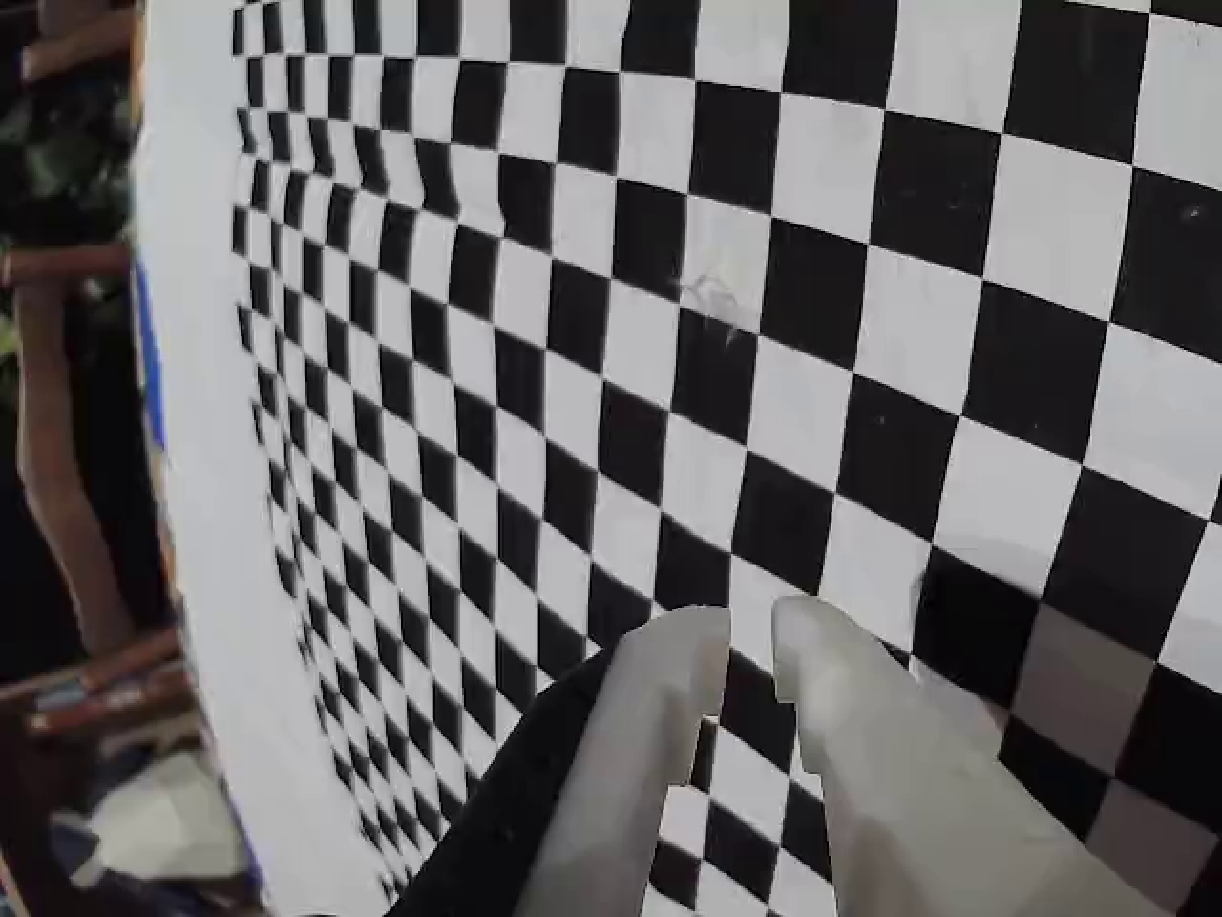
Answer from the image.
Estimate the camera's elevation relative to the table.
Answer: The camera is 12.1 centimeters above the table.
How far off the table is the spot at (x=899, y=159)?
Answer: Relative to the table, the height of the spot at (x=899, y=159) is 0.0 centimeters.
